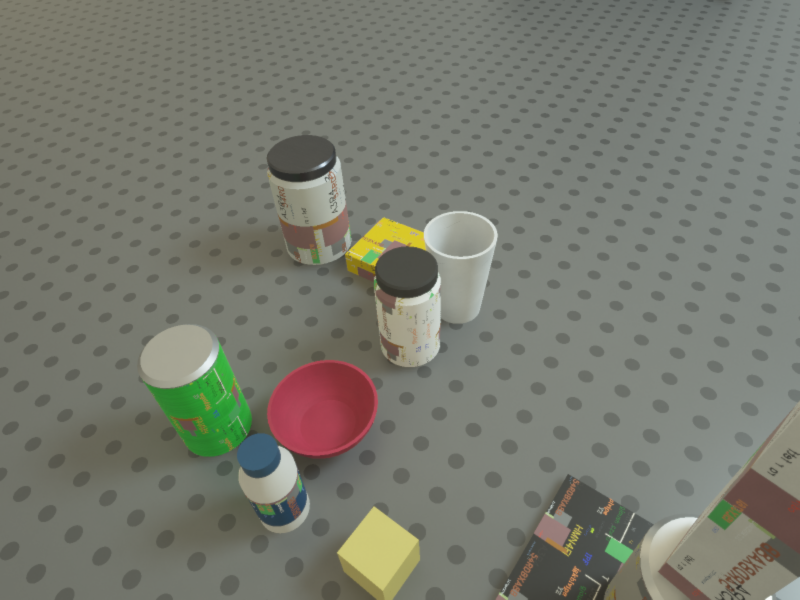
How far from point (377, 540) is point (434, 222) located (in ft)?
1.019

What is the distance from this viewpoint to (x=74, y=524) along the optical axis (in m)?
0.485

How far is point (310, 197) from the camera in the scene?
2.023 feet

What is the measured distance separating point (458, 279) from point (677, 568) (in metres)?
0.318

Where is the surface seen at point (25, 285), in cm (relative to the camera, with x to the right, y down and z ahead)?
(-47.1, -1.8, 69.8)

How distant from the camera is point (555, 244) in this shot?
703mm

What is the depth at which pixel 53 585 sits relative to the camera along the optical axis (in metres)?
0.451

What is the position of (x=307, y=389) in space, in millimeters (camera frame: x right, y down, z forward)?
(-92, 89, 551)

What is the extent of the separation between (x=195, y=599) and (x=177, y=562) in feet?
0.118

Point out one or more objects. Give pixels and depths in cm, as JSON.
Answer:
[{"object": "jar", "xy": [309, 198], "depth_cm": 61.7}]

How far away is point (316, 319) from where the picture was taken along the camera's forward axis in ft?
2.085

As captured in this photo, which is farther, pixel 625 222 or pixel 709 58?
pixel 709 58

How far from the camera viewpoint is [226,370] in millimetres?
475

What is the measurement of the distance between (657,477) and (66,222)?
802 millimetres

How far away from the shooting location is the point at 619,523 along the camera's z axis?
17.87 inches

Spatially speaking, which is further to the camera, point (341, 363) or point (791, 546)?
point (341, 363)

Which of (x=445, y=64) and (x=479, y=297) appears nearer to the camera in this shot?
(x=479, y=297)

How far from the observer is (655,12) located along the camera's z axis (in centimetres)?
119.3
